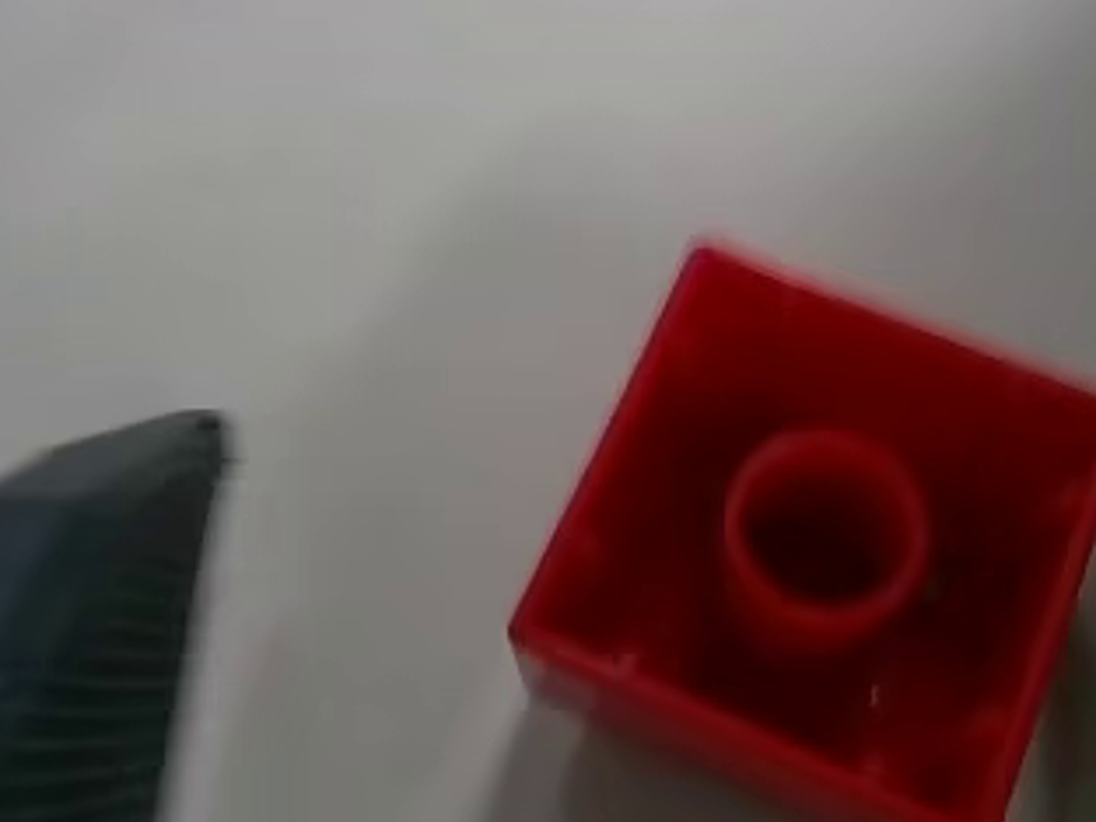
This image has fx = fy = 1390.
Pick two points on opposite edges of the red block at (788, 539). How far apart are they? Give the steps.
Physical span ≈ 3.0 cm
Edges: (593, 462), (1059, 646)
Span in the image = √((1059 - 593)² + (646 - 462)²) = 501 px
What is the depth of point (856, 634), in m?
0.09
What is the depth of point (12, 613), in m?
0.07
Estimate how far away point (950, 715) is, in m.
0.09
